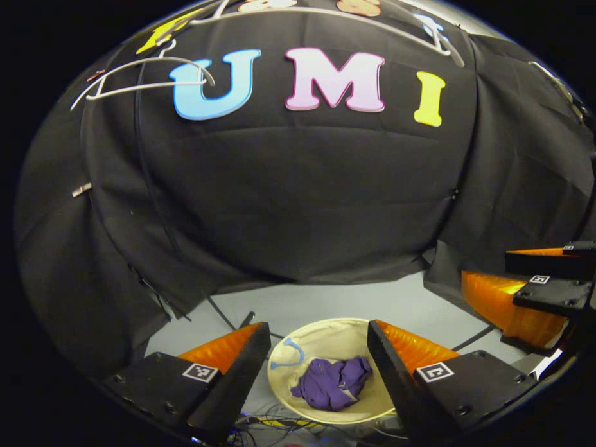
point (316, 313) observed depth (mm): 992
point (241, 228) observed depth (mm): 813
point (447, 232) observed depth (mm): 964
point (422, 132) observed depth (mm): 610
